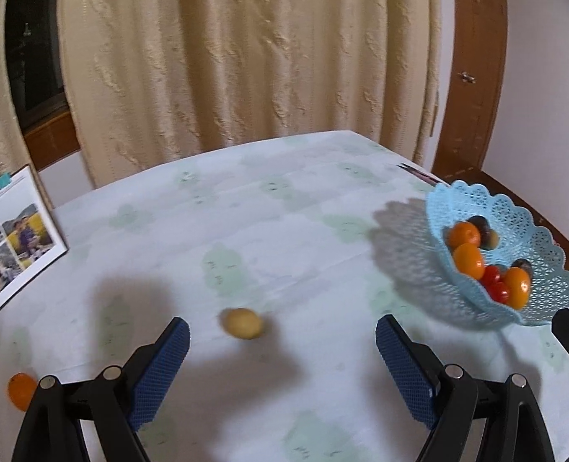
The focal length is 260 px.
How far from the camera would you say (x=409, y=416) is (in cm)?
13.0

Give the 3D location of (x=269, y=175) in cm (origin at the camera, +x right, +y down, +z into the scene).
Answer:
(-2.3, -8.5, 38.8)

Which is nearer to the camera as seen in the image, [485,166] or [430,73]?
[430,73]

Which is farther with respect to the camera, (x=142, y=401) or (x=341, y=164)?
(x=341, y=164)

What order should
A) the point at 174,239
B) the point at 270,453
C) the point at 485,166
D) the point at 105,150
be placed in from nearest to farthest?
the point at 270,453
the point at 174,239
the point at 105,150
the point at 485,166

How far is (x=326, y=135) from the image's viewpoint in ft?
1.686

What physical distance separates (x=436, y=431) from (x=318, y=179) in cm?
35.9

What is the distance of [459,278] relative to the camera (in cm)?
17.5

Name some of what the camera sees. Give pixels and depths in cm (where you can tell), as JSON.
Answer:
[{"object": "yellow fruit", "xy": [242, 323], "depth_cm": 17.9}, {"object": "bench", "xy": [285, 223], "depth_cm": 30.0}, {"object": "basket", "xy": [537, 306]}]

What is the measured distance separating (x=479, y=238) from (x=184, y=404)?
32.4cm

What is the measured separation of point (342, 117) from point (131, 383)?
0.838 meters

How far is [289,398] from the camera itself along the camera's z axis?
0.150 metres

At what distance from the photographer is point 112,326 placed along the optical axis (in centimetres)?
19.0

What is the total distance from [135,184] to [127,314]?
240mm

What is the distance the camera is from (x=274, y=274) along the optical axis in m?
0.239

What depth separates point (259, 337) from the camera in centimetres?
18.9

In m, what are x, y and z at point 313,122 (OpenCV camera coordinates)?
(0.095, -0.357, 0.787)

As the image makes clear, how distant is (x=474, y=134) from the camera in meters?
1.455
